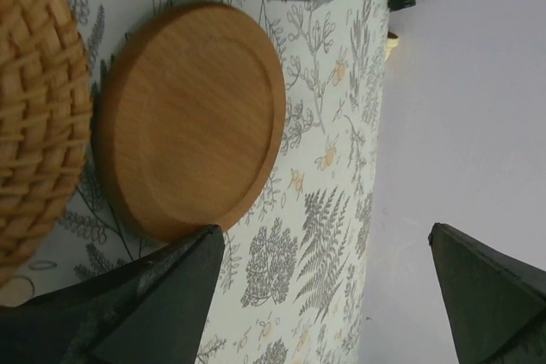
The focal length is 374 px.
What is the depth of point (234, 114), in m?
0.147
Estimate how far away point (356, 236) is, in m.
0.376
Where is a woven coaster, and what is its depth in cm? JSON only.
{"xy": [10, 101], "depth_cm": 8.0}
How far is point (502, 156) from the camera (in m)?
0.333
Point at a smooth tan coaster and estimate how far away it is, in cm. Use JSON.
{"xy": [190, 118], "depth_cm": 12.7}
